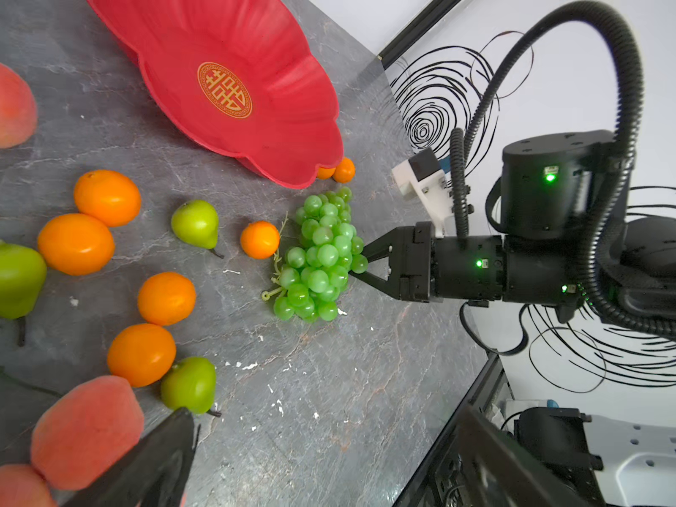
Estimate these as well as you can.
Ignoring left-right and up-down, how far ahead of the fingers along the gripper's axis is the pear at [195, 219] in centimetres? Roughly is fine. Digits only.
=> 13
Is the red flower-shaped fruit bowl at [238, 81] less than 70 cm from the gripper's fingertips? Reply YES or NO.
=> YES
What vertical correction in the tool frame aligns the tool tip with the pear at [195, 219] in centimetres? Roughly is fine.
=> up 2
What lateral correction lines the TCP up with the pear at [195, 219] in centimetres? Roughly is fine.
=> left 9
